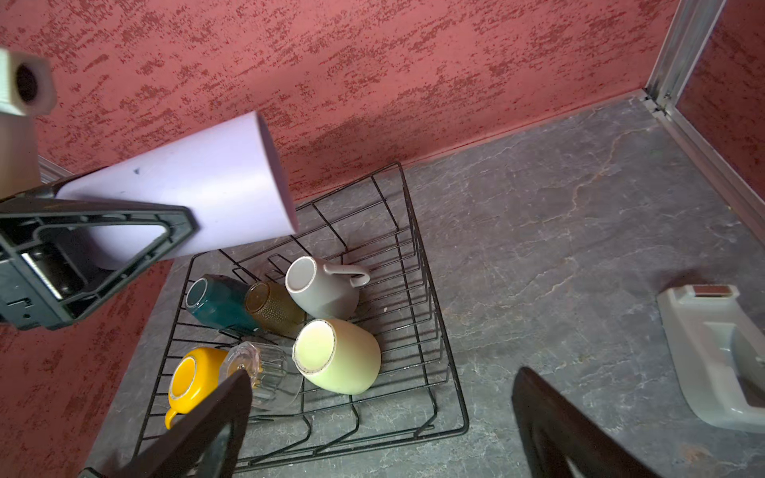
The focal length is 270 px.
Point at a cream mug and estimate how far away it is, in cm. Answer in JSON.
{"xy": [322, 289], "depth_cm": 37.1}
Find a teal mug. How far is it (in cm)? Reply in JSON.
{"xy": [216, 294], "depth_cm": 42.7}
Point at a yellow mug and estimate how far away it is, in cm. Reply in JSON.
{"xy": [197, 371], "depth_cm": 36.8}
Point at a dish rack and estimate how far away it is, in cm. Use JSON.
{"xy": [412, 409], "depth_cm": 35.8}
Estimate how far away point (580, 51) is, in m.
0.421
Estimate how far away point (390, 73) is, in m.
0.442
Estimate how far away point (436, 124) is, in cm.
52.1
